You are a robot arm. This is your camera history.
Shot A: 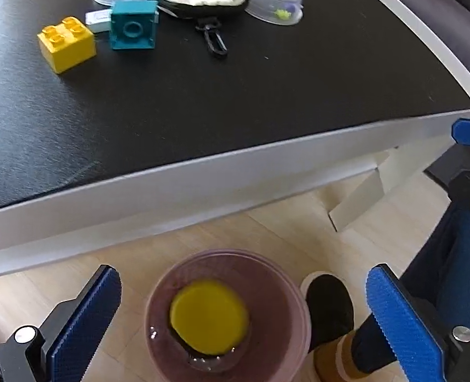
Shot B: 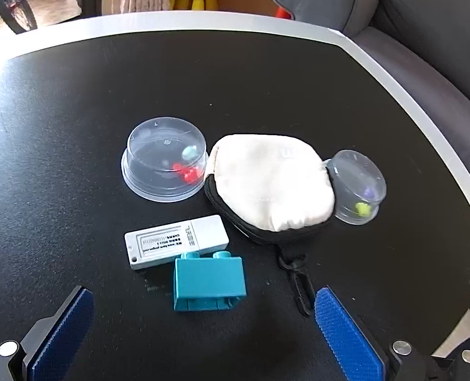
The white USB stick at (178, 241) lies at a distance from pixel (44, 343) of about 9 cm.
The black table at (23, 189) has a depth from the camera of 15 cm.
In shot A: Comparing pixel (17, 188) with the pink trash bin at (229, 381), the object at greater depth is the pink trash bin at (229, 381).
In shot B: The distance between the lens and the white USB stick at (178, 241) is 15 cm.
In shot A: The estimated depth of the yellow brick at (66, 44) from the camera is 16 cm.
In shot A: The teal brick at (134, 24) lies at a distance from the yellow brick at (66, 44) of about 5 cm.
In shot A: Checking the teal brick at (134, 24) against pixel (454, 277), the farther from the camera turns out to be pixel (454, 277).
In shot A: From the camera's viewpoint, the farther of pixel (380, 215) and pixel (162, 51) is pixel (380, 215).
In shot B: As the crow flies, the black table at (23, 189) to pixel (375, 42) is 84 cm.
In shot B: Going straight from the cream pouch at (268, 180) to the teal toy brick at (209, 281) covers 8 cm.
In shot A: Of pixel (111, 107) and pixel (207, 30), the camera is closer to pixel (111, 107).
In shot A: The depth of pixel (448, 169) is 77 cm.
